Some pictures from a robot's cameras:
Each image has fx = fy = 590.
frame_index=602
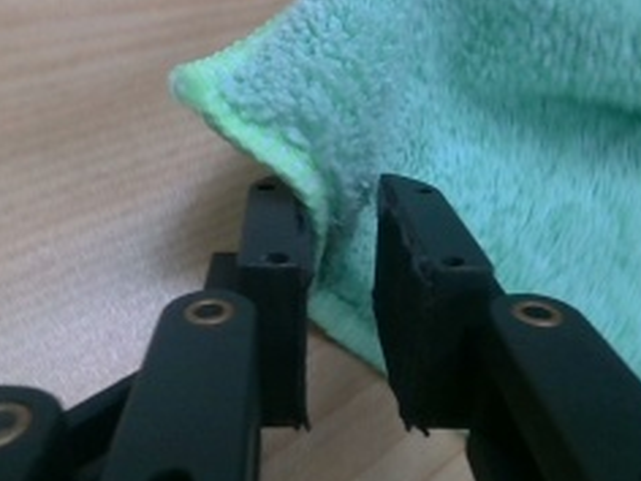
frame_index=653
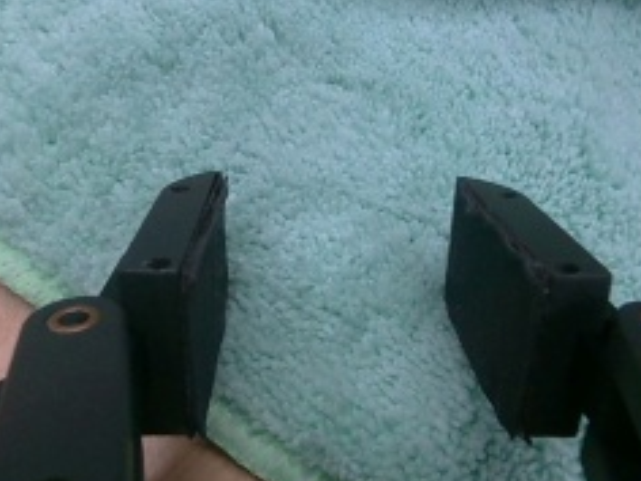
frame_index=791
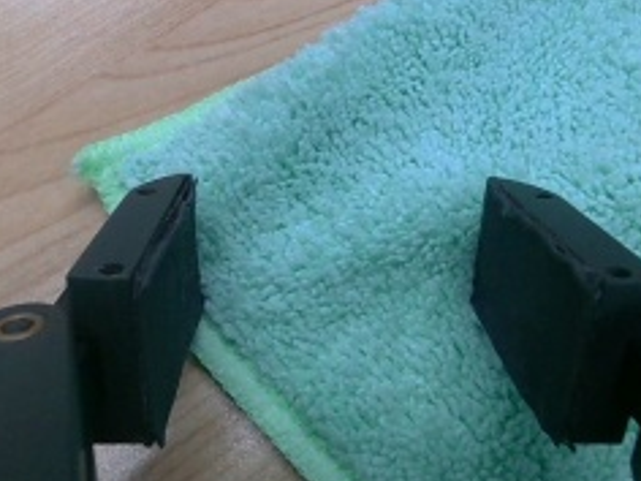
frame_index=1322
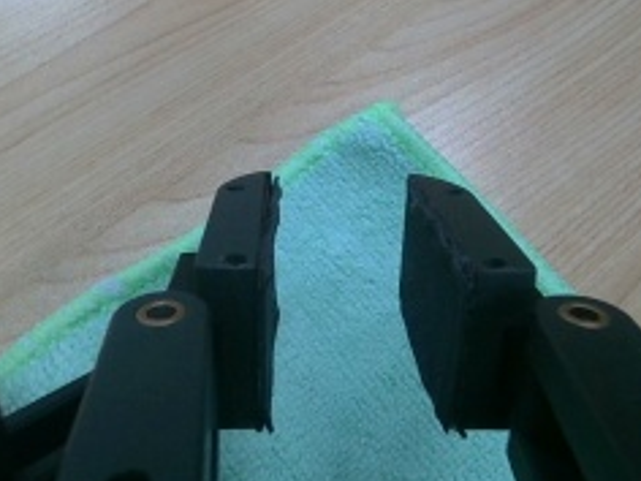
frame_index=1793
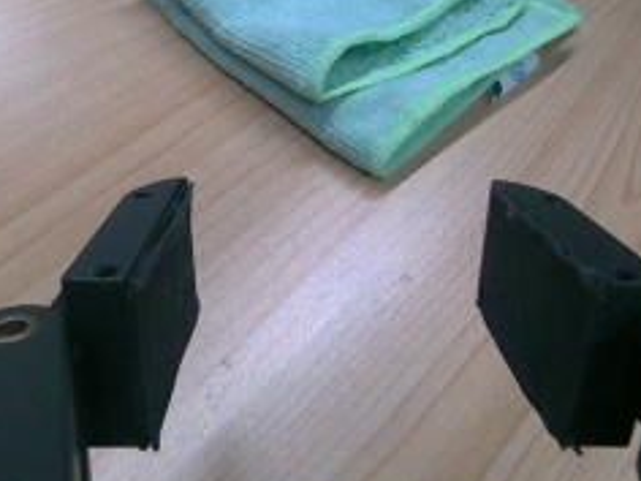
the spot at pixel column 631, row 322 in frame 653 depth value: 0.071 m
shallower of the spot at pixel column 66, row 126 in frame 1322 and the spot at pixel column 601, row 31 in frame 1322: the spot at pixel column 66, row 126 in frame 1322
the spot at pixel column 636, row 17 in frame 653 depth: 0.167 m
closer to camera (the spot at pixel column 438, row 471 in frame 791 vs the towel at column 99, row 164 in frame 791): the spot at pixel column 438, row 471 in frame 791
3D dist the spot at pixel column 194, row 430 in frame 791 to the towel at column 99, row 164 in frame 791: 0.052 m
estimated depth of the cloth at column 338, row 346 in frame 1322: 0.147 m
